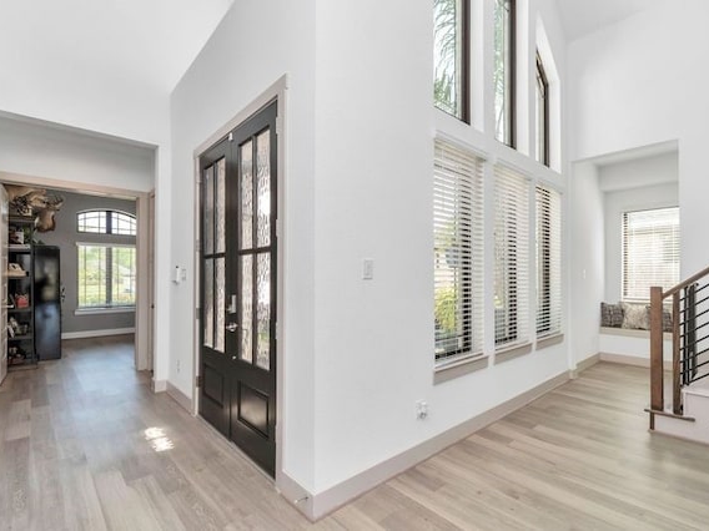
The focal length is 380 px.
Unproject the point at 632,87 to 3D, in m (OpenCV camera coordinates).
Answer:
(3.35, -2.14, 4.45)

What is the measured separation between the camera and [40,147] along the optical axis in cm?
454

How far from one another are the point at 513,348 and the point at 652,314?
3.89 ft

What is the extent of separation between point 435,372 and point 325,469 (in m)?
1.04

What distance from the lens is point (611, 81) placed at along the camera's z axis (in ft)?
15.2

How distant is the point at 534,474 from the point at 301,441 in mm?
1566

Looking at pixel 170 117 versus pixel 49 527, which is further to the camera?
pixel 170 117

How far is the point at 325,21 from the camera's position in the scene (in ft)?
6.79

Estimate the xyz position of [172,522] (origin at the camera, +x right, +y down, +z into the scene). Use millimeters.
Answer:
(-952, 1353, 2012)

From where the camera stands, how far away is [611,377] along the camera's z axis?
475 centimetres

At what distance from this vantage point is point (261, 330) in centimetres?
259

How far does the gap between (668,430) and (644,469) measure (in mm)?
839

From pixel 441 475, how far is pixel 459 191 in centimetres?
211

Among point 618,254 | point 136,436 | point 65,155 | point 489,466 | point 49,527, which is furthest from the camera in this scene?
point 618,254

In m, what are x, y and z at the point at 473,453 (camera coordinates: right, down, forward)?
(0.88, 1.38, 2.75)

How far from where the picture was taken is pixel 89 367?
5.42m

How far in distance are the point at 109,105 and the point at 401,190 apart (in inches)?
131

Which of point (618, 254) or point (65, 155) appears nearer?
point (65, 155)

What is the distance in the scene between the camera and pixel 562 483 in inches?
92.0

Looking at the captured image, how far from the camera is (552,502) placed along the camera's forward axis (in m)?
2.14

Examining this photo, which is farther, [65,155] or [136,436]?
[65,155]

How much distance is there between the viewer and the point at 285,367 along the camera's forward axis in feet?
7.28

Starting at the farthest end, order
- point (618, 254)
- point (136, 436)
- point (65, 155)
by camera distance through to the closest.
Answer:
point (618, 254) → point (65, 155) → point (136, 436)
